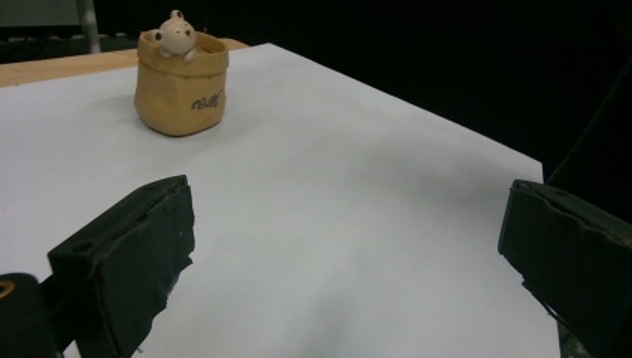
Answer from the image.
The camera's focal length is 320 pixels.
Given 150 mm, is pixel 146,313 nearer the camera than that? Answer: yes
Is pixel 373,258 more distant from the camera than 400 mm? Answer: no
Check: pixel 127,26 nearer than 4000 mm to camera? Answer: yes
